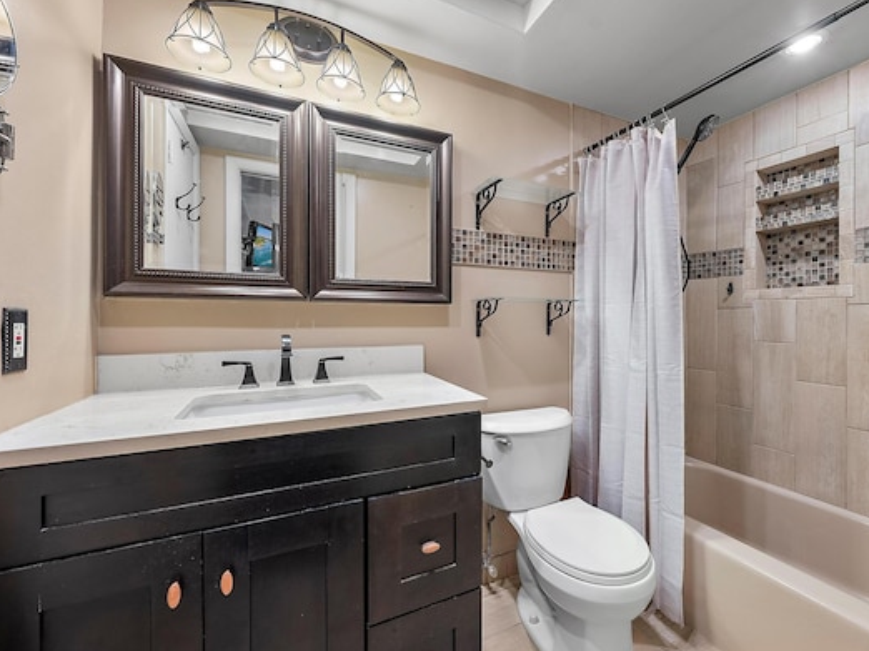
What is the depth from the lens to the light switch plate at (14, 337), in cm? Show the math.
Opposite edges: (14, 307), (14, 372)
Actual size across the view: about 14.0 cm
Apparent size = 372 - 307 = 65 px
Focal length: about 410 px
Distance = focal length * actual size / apparent size = 410 * 14.0 / 65 = 88.3 cm
